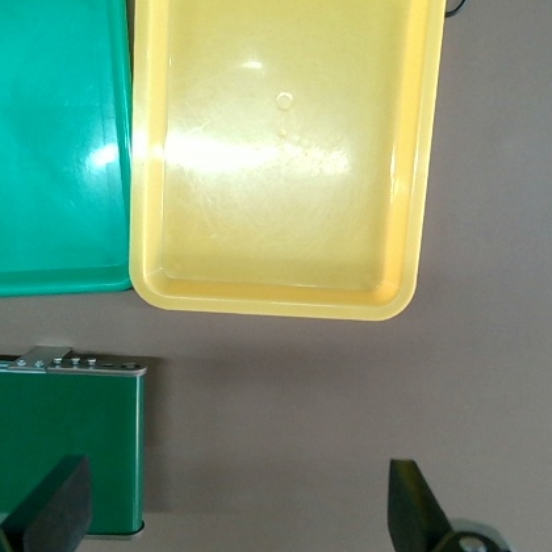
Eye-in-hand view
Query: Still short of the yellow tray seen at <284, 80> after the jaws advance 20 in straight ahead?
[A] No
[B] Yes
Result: A
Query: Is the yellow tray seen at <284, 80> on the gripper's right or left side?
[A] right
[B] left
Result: A
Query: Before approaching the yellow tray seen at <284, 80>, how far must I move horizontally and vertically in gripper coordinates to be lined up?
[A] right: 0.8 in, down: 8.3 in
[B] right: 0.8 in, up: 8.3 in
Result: B
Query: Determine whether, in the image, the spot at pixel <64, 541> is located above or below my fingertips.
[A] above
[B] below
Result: B
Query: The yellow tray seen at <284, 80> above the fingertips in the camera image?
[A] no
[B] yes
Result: B
